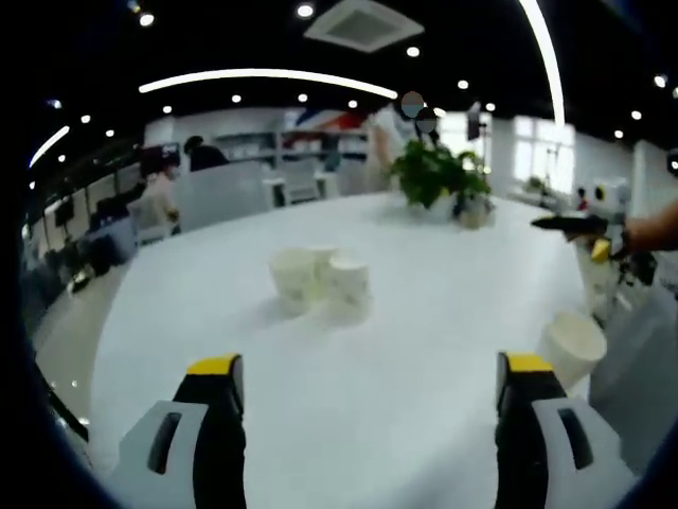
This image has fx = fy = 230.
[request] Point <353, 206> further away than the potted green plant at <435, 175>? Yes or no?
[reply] Yes
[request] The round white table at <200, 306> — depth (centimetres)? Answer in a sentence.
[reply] From the viewpoint of this photo, the round white table at <200, 306> is 32.2 cm away.
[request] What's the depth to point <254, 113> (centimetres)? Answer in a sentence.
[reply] Point <254, 113> sits 384.3 cm from the camera.
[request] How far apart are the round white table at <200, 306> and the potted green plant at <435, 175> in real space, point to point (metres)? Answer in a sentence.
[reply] A string stretched from the round white table at <200, 306> to the potted green plant at <435, 175> would measure 0.736 m.
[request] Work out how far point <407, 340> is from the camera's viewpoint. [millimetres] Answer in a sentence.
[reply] From where the picture was taken, point <407, 340> is about 276 mm away.
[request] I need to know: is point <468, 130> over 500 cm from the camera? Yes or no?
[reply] No
